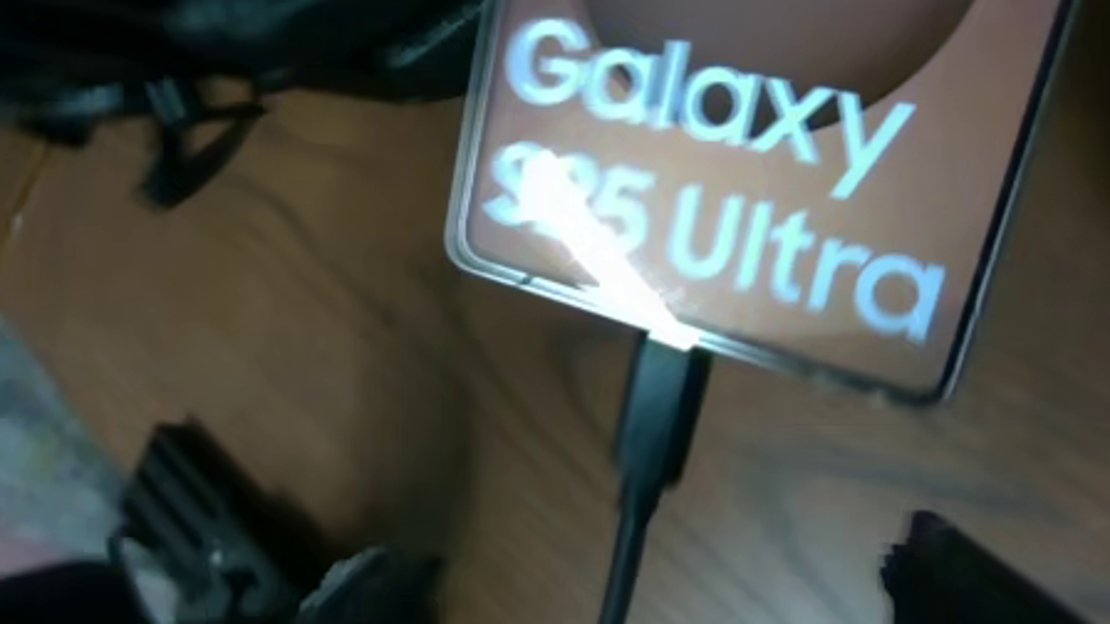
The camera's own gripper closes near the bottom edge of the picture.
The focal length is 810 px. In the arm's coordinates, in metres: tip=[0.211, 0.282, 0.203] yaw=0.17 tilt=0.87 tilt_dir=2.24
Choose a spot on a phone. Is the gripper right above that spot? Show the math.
Phone: pixel (774, 35)
Spot straight below the gripper: (945, 578)
Offset right in the picture ≈ 0.021 m (measured in the arm's xy plane; from this camera angle, the point appears left of the landing spot)
Offset up in the picture ≈ 0.073 m
Picture right, in the arm's axes = (cos(yaw), sin(yaw)) = (cos(0.17), sin(0.17)) = (0.986, 0.169)
Picture up, in the arm's axes = (-sin(yaw), cos(yaw)) = (-0.169, 0.986)
Move = offset right · picture right + offset up · picture up = 0.021 · (0.986, 0.169) + 0.073 · (-0.169, 0.986) = (0.008, 0.076) m
New position = tip + move = (0.211, 0.282) + (0.008, 0.076) = (0.219, 0.358) m
Length of the move = √(0.008² + 0.076²) = 0.076 m
Lined up (within 0.02 m)? 0.076 ≥ 0.02, so no
